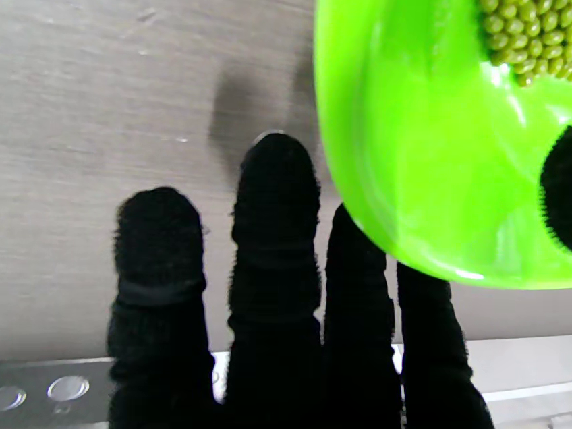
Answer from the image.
Question: Given point (536, 158) and point (49, 381), return the one closer to the camera. Use a full sentence.
Answer: Of point (536, 158) and point (49, 381), the one in front from the camera's view is point (536, 158).

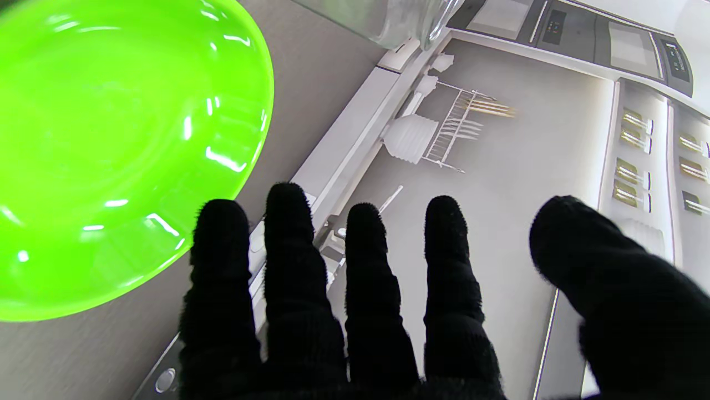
Question: Given point (504, 342) and point (413, 219), return the one closer to the camera. Use a full sentence.
Answer: Of point (504, 342) and point (413, 219), the one in front from the camera's view is point (504, 342).

